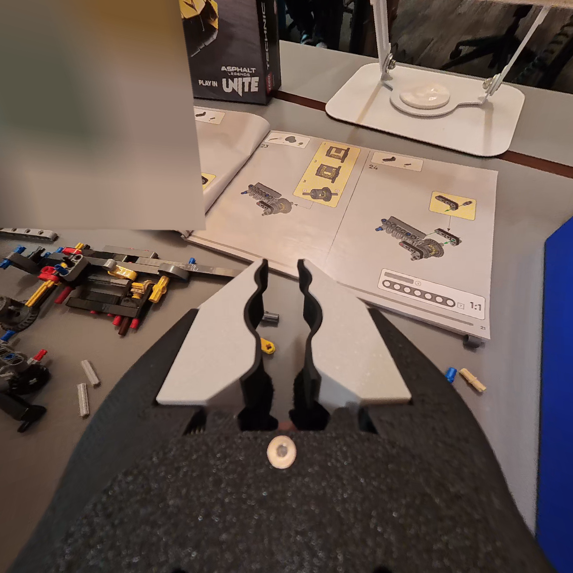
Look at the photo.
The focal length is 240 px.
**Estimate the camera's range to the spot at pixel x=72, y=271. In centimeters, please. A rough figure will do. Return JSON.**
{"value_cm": 20}

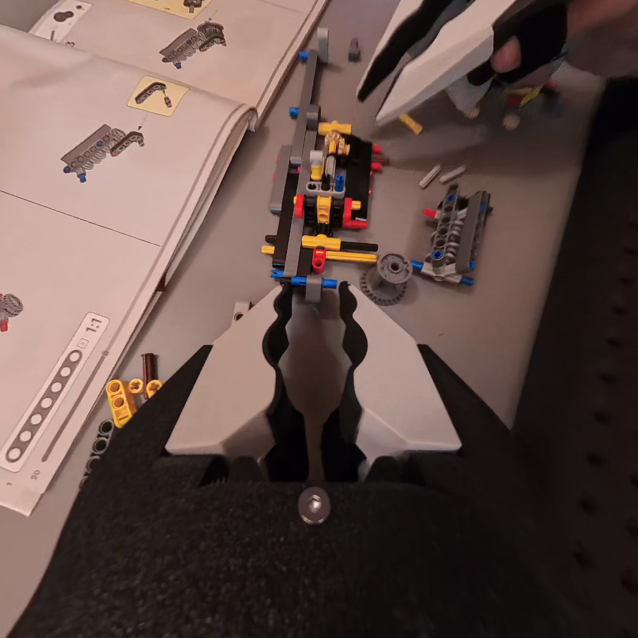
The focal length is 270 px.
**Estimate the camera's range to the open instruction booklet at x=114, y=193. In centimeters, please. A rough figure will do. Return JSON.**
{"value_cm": 16}

